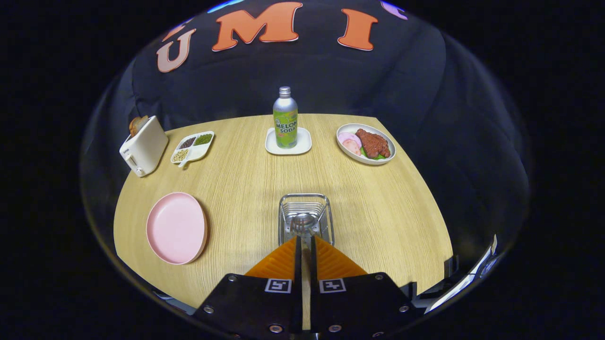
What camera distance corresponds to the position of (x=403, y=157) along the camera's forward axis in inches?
17.62

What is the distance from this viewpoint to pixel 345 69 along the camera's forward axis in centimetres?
47.4

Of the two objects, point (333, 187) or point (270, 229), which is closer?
point (270, 229)

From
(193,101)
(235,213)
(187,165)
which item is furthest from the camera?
(193,101)

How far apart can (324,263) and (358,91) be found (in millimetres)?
739

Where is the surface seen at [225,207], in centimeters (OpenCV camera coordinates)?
(-18.4, 8.1, 31.3)

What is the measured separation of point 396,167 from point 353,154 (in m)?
0.149

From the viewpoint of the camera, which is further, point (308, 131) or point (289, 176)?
point (308, 131)

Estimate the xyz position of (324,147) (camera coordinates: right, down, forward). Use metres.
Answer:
(0.056, -0.102, 0.460)

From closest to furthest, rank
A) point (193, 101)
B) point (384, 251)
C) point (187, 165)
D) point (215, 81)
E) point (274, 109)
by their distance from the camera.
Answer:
point (384, 251) < point (274, 109) < point (187, 165) < point (215, 81) < point (193, 101)

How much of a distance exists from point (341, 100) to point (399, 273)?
2.482 ft

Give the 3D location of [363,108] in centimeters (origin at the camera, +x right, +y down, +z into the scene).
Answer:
(28.4, -38.4, 66.4)

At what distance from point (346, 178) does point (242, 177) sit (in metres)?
0.266

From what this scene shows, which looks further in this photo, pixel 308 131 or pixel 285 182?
pixel 308 131

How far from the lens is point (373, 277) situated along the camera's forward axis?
6.5cm

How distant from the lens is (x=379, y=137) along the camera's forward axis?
462 mm

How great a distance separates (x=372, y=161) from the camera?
1.310 feet

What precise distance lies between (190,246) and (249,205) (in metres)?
0.186

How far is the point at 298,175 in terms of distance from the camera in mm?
384

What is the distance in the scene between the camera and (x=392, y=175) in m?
0.394

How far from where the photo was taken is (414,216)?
307 mm

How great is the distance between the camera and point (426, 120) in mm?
542

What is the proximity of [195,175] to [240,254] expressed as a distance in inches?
11.39
